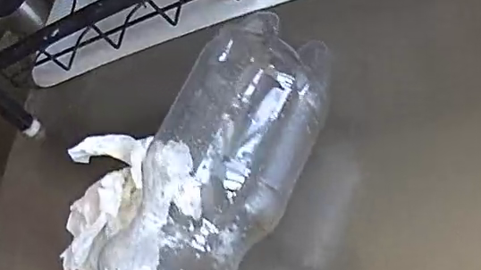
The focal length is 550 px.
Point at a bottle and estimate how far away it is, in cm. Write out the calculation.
Location: (225, 157)
Edges: (143, 172), (266, 234)
Apparent span = √((266 − 143)² + (234 − 172)²) = 138 px
True span ≈ 5.3 cm
Distance = focal length × true span ÷ apparent span = 550 × 5.3 ÷ 138 = 21.1 cm
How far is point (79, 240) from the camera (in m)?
0.24
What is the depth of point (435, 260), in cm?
20.1
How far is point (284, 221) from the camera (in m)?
0.23
